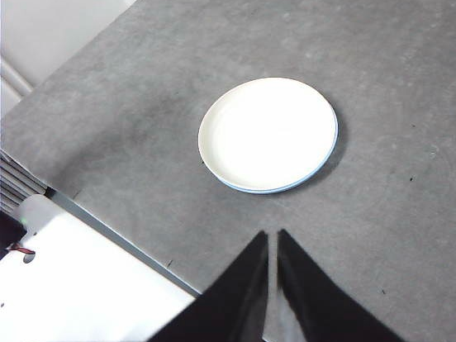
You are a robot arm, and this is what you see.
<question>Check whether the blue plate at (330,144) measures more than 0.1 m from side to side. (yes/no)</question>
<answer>Yes</answer>
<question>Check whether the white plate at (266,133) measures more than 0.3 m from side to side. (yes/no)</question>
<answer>No</answer>
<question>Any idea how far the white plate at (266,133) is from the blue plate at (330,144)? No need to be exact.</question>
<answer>It comes to 0.11 m.</answer>
